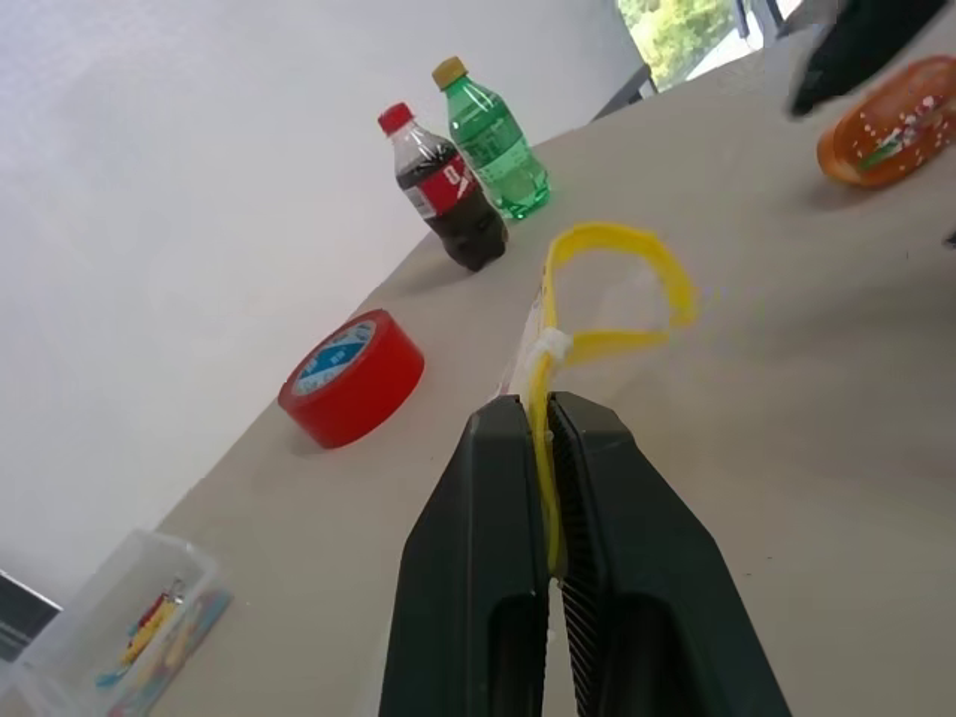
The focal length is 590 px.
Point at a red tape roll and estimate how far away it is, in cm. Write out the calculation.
Position in the image: (350, 375)
Edge pixels: (303, 430), (403, 331)
Size in the image = sqrt((403 - 303)^2 + (430 - 331)^2) = 141 px
Real size: about 10.8 cm
Distance = focal length * real size / size in the image = 590 * 10.8 / 141 = 45.2 cm
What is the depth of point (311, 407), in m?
0.432
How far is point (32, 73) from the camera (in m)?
0.622
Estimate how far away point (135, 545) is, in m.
0.427
